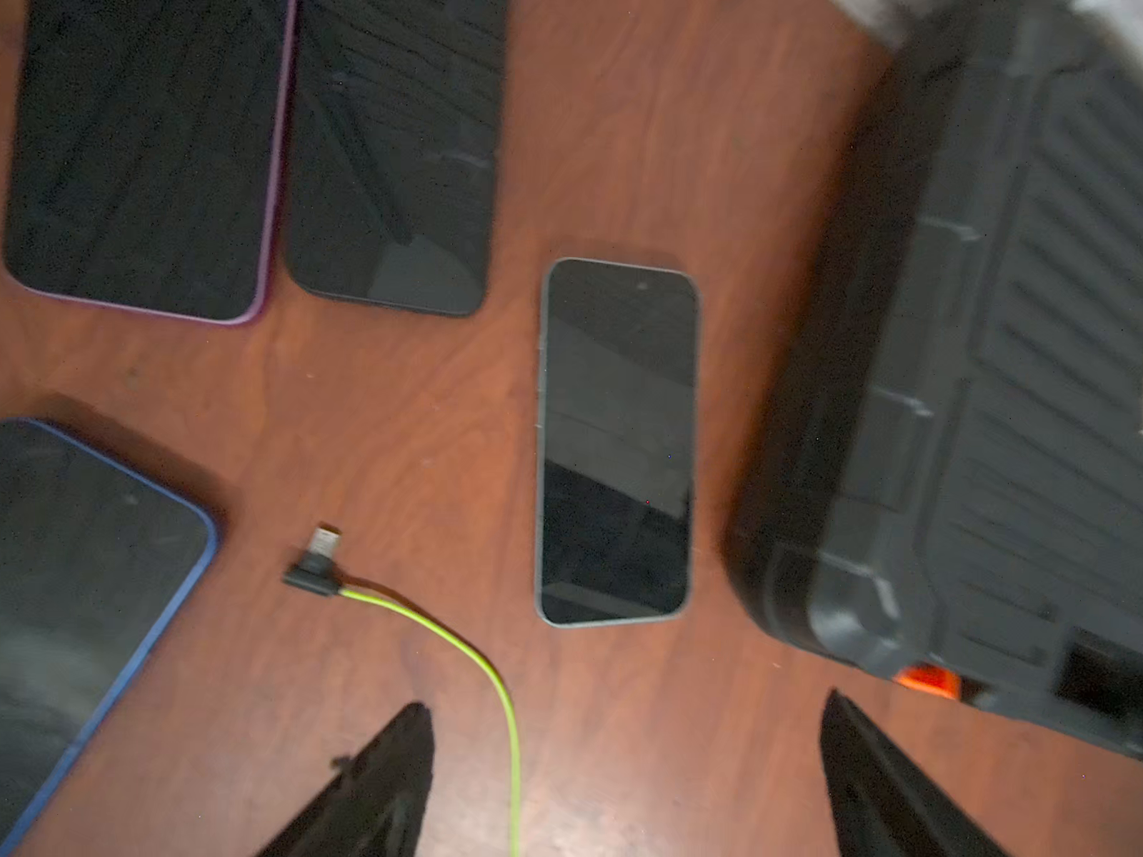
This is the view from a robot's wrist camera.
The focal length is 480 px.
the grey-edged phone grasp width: 7.4 centimeters.
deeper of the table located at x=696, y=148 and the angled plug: The table.
